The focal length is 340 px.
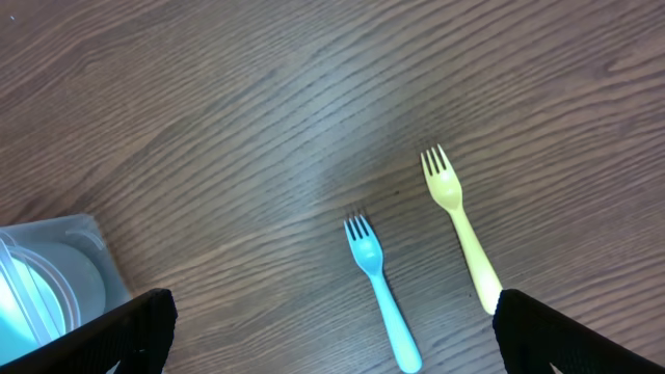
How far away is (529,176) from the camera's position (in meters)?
0.285

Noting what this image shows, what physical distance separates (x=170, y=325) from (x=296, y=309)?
0.234 m

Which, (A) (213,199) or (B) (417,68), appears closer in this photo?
(B) (417,68)

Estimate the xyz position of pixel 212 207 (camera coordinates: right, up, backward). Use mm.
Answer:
(-108, -20, -310)

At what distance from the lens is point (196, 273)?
0.320 metres

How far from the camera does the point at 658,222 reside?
282 mm

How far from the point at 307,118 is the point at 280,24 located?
0.269 feet

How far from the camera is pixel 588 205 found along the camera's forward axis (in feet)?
0.933

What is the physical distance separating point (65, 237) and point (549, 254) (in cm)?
42.6

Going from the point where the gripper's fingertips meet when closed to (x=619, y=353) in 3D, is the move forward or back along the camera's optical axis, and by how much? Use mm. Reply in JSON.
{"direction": "back", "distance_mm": 36}

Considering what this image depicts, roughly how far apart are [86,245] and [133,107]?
5.40 inches

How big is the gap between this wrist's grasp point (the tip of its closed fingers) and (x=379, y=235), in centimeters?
21.1

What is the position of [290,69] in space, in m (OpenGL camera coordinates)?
(-0.033, 0.100, -0.288)

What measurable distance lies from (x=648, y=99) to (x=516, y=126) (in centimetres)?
10.4

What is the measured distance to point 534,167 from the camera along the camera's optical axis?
0.930ft

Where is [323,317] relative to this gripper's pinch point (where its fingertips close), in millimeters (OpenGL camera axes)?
(-5, -89, -221)

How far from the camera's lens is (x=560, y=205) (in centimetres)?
28.6

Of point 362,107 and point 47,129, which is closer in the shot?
point 362,107

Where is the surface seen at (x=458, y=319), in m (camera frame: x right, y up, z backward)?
(0.118, -0.122, -0.306)

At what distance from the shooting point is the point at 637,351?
0.299 meters

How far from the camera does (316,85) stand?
0.288m

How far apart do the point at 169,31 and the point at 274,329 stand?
0.287m

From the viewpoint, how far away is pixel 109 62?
0.982 feet

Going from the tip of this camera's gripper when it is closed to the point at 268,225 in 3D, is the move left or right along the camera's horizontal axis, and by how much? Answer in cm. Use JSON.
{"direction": "left", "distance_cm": 5.5}
